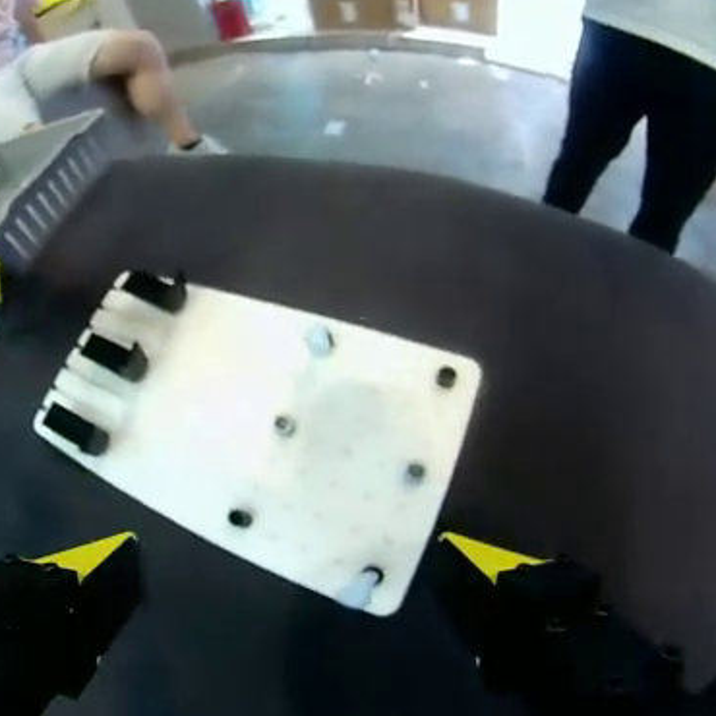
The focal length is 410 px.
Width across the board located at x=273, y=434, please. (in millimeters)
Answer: 159
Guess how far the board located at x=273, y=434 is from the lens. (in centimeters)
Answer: 24.3
